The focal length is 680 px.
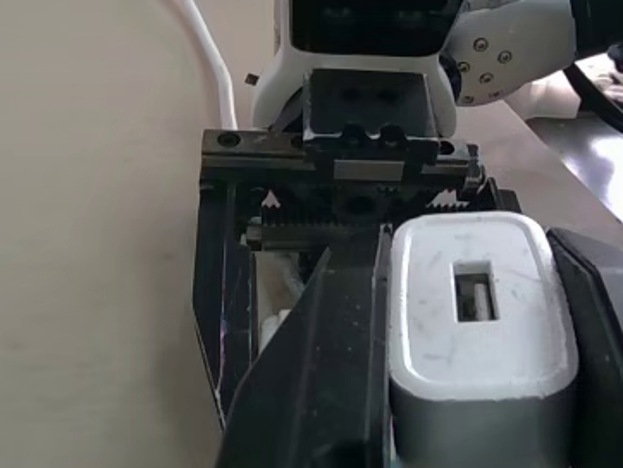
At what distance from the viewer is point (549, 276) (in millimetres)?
85

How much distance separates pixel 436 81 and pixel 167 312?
0.109 meters

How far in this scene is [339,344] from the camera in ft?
0.233

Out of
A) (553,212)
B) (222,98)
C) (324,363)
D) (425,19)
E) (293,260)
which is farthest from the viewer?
(222,98)

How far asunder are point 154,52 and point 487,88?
0.199 meters

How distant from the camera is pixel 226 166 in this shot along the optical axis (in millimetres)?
182

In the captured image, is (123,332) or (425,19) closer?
(425,19)

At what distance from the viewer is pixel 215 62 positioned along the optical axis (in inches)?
14.36

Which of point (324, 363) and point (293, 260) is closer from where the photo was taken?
point (324, 363)

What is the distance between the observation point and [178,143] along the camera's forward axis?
0.306 meters

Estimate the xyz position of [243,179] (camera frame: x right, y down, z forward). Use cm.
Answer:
(-1.8, -1.5, 18.6)

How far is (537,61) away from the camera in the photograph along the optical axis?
26.7cm

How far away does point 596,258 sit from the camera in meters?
0.082

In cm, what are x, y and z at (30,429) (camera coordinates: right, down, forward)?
(-7.2, 5.0, 18.7)

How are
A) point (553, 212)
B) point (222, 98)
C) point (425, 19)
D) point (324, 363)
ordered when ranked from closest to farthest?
point (324, 363) → point (425, 19) → point (553, 212) → point (222, 98)

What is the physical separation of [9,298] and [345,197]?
0.113 meters

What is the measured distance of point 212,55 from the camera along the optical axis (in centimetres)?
37.1

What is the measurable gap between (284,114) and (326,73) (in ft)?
0.082

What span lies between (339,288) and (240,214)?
10.7 cm

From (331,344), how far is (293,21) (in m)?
0.114

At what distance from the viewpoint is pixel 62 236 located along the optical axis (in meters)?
0.252

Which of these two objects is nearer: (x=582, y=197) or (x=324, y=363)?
(x=324, y=363)

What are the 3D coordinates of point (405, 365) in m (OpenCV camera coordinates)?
(0.011, 0.015, 0.077)
